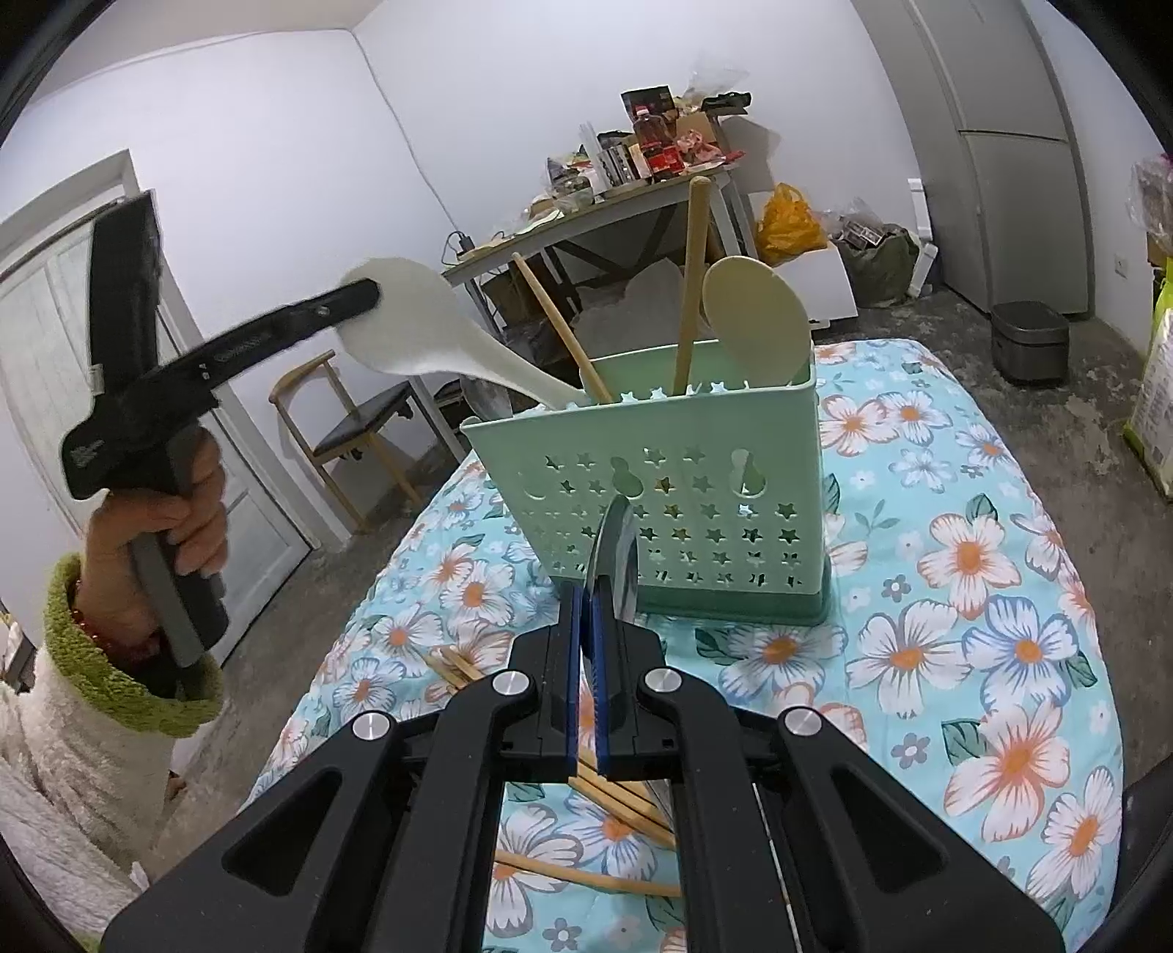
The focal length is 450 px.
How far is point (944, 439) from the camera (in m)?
0.25
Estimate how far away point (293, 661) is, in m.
1.21
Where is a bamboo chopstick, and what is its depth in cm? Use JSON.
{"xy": [568, 871], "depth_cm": 15.4}
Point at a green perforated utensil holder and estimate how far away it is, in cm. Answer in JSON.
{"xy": [715, 468], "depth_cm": 19.0}
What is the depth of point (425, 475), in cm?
193.0
